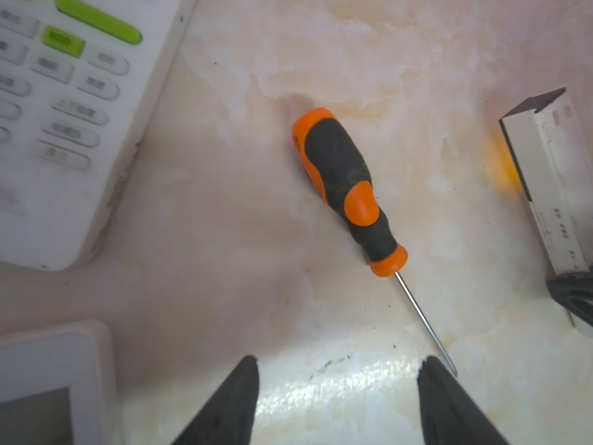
Prompt: In pixel coordinates, is x of the screwdriver seen at [343, 183] minus x of the big remote seen at [42, 104] negative or positive?
a) negative b) positive
Response: b

Prompt: During a left-to-right gripper sweep in the camera's view, is the big remote seen at [42, 104] reached after or before the gripper's present spot?
a) before b) after
Response: a

